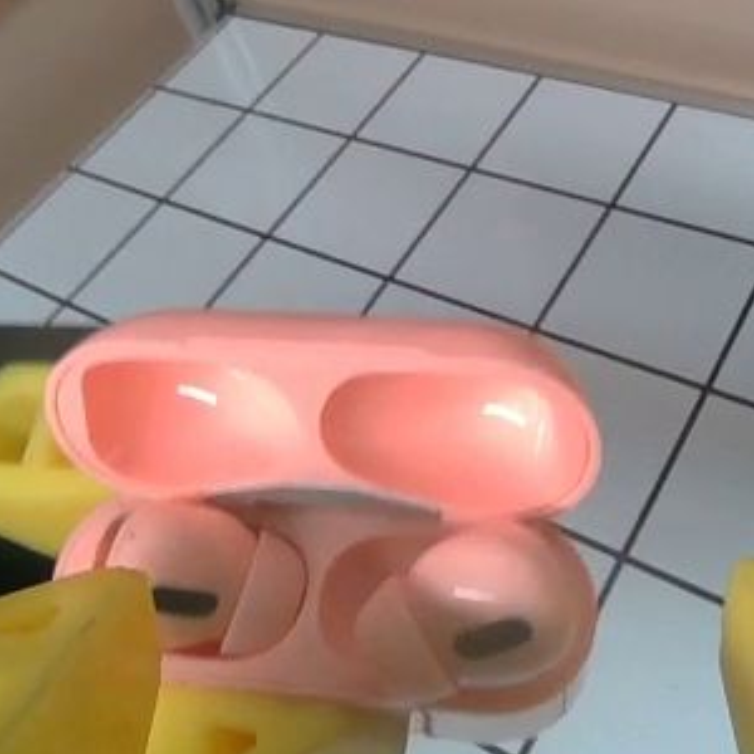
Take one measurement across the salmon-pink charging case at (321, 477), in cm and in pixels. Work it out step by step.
True size ≈ 4.0 cm
Edge pixels: (313, 693), (327, 317)
Size in the image = √((327 − 313)² + (693 − 317)²) = 376 px
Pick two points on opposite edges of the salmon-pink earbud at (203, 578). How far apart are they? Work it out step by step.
True size ≈ 1.4 cm
Edge pixels: (198, 647), (210, 507)
Size in the image = √((210 − 198)² + (647 − 507)²) = 141 px
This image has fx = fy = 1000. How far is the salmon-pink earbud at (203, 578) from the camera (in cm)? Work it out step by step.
Distance from the camera = focal length × true size ÷ size in the image = 1000 × 1.4 ÷ 141 = 9.9 cm
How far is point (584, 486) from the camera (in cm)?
10.3
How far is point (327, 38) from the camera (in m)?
0.795
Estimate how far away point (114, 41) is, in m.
0.842
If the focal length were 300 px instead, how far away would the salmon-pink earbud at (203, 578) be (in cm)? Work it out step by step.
Distance from the camera = focal length × true size ÷ size in the image = 300 × 1.4 ÷ 141 = 3.0 cm
